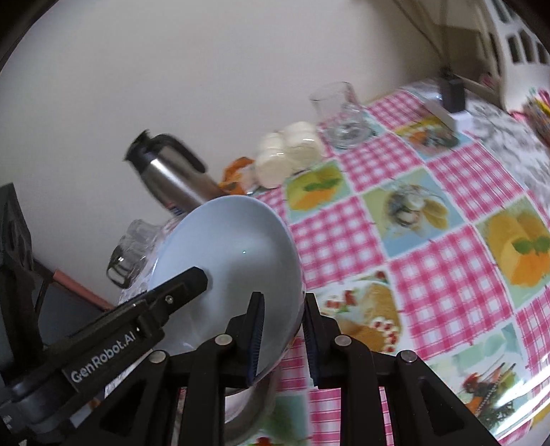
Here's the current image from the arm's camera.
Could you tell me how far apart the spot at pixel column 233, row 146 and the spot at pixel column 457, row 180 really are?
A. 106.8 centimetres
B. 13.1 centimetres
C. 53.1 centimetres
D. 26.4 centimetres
C. 53.1 centimetres
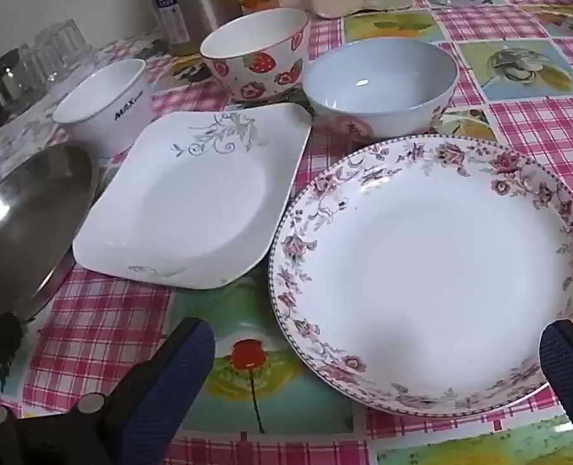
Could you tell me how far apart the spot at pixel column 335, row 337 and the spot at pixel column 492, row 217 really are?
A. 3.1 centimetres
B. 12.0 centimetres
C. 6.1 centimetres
B. 12.0 centimetres
